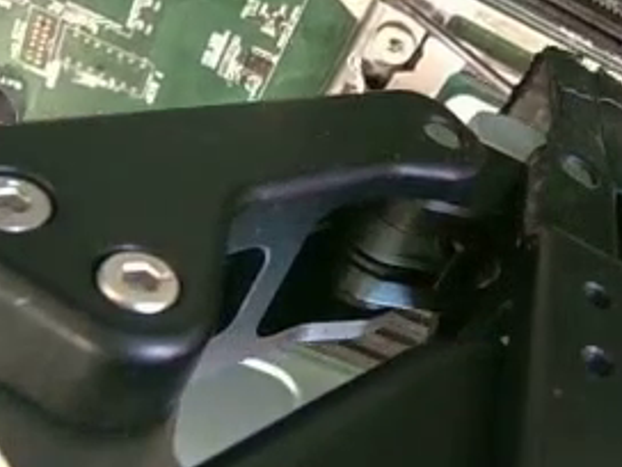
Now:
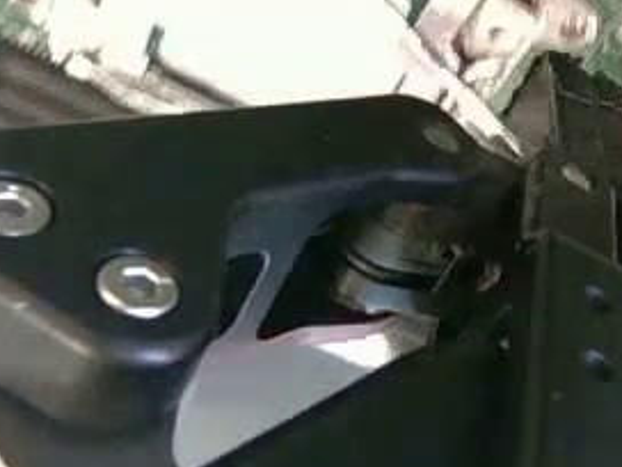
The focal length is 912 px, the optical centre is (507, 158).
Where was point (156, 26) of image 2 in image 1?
hidden
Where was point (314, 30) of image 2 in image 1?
hidden
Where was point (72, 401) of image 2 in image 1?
on the gripper
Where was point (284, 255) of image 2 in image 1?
on the gripper
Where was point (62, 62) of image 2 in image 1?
hidden
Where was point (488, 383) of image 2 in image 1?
on the gripper
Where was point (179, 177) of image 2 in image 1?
on the gripper
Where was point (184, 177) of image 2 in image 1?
on the gripper
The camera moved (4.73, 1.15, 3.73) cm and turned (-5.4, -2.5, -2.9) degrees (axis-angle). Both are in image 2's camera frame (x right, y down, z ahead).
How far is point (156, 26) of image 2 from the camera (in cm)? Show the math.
Match in image 1: hidden, so can't triangulate
Depth by eye ≈ 17.6 cm
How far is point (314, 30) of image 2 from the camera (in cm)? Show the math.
Match in image 1: hidden, so can't triangulate
Depth by eye ≈ 17.0 cm
